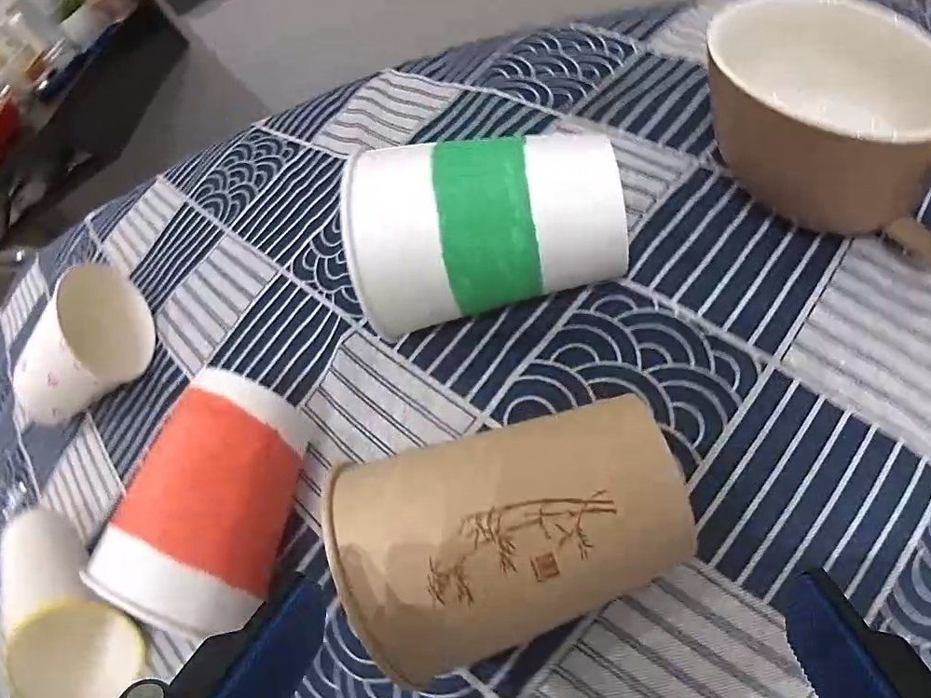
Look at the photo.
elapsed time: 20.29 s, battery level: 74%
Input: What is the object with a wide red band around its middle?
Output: It is a white cup with a red band, lying on its side.
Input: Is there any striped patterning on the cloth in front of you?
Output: Yes, many of the patches on the cloth are striped.
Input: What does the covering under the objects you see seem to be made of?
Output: It seems to be made of woven fabric.
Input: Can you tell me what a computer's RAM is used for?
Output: RAM temporarily holds the data and programs that a computer is actively using.
Input: Work out whether the brown kraft cup at column 503, row 533 or the green-banded cup at column 485, row 230 is the more distant one. Tell me briefly.
Output: The green-banded cup lies farther out.
Input: how wide the brown kraft cup at column 503, row 533 is in mm? Tell me briefly.
Output: I'd put it at 56 millimetres.
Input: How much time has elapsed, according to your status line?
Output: The elapsed time is 20.29 s.
